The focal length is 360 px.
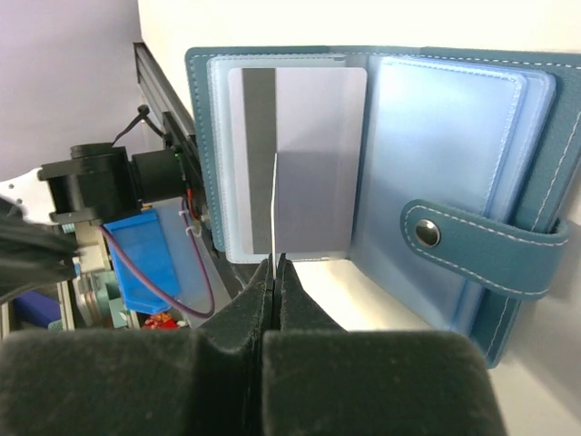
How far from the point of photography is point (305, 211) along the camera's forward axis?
0.163 metres

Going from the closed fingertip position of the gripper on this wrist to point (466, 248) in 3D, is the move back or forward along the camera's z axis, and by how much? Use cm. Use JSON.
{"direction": "back", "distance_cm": 4.4}

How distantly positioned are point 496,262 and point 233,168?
106 millimetres

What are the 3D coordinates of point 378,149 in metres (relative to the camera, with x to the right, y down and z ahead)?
(0.034, -0.028, 0.142)

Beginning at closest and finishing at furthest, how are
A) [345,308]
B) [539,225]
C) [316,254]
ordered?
[539,225] → [316,254] → [345,308]

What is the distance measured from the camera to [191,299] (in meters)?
0.698

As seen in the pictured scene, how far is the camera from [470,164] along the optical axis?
109mm

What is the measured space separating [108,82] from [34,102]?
0.120 metres

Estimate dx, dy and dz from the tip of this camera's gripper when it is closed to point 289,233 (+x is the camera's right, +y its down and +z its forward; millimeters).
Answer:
(4, -13, 20)

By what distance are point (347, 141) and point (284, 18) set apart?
0.097m

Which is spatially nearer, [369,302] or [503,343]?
[503,343]

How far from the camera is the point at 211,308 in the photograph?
0.486m

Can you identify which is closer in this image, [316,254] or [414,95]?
[414,95]

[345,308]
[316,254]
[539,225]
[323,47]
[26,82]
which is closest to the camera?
[539,225]

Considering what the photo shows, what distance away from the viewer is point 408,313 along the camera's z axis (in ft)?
0.547

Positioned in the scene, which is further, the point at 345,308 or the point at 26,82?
the point at 26,82

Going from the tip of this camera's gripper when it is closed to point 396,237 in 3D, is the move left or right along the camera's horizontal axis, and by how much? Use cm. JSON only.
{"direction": "right", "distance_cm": 4.8}

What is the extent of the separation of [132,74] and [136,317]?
5.998 ft

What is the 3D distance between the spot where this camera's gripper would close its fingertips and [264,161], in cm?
4.5

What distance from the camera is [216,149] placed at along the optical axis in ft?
0.514

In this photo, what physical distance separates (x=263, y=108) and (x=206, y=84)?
2.7 centimetres

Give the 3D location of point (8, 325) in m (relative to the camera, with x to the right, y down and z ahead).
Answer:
(-1.670, 0.620, 2.067)

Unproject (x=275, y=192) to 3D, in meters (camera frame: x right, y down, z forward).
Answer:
(-0.008, -0.012, 0.158)

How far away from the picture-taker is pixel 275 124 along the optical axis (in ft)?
0.476

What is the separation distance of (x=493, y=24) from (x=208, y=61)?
0.100 metres

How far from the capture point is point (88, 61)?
0.584m

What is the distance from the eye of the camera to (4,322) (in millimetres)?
2057
